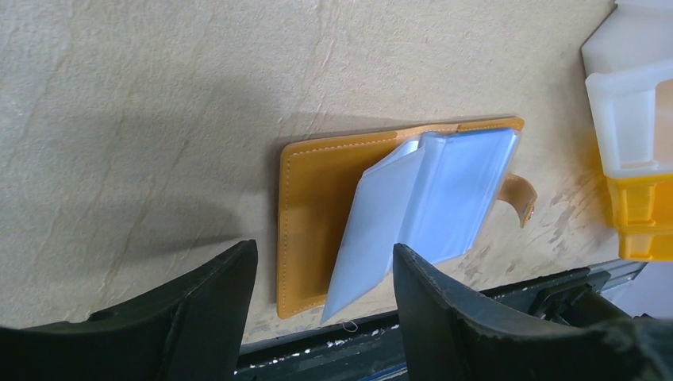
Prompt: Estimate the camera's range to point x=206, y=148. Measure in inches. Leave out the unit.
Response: 5.0

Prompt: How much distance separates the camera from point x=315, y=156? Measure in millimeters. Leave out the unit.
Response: 143

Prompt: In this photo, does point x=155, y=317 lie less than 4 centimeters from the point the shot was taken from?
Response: Nope

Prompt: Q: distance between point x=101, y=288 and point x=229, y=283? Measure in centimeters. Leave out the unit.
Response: 6.6

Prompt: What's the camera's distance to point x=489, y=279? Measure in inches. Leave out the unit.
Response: 12.8

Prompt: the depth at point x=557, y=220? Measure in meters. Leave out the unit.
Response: 0.332

